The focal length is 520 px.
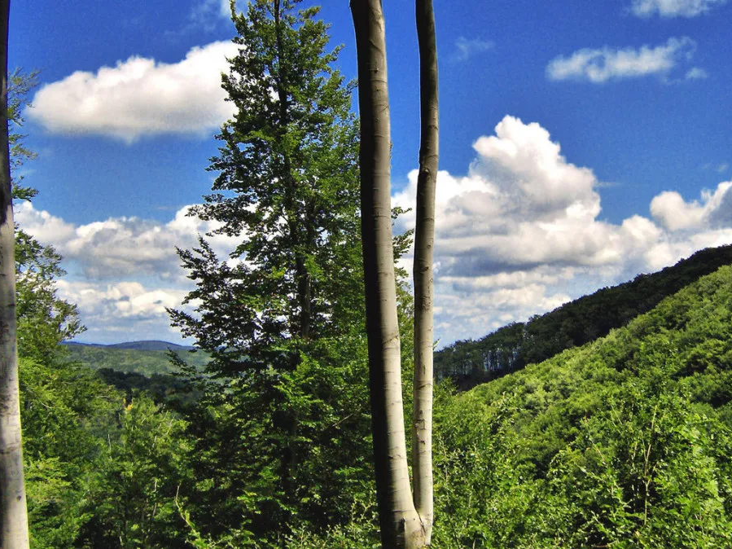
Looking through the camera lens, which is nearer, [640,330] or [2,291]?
[2,291]

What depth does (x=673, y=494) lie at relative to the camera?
4.43m

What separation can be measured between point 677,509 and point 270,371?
8325mm

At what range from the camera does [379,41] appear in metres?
2.23

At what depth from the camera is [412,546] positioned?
6.75 ft

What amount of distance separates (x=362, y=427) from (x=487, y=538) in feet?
19.6

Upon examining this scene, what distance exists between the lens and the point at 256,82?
12358mm

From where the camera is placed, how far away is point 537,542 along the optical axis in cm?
501

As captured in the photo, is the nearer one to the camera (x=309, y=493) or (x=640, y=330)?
(x=309, y=493)

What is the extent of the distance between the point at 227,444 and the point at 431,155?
1004 centimetres

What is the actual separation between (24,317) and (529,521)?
55.3 feet

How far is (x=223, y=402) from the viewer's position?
11.2 metres

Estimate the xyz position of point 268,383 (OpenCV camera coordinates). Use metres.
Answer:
(-2.11, 2.34, 11.18)

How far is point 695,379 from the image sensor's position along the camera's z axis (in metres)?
17.4

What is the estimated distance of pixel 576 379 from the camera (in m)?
25.0

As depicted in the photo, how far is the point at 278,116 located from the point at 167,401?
696 cm

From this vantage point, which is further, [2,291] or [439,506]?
[439,506]

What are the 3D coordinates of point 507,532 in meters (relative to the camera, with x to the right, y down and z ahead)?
(1.53, 2.79, 5.65)

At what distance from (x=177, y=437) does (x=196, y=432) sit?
2.14m

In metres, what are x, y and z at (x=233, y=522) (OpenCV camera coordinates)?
(-2.67, 4.97, 10.42)

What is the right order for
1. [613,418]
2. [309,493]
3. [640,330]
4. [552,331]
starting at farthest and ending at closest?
[552,331], [640,330], [309,493], [613,418]

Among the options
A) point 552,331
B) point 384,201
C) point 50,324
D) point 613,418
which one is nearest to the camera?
point 384,201

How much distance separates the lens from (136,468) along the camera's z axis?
19347mm
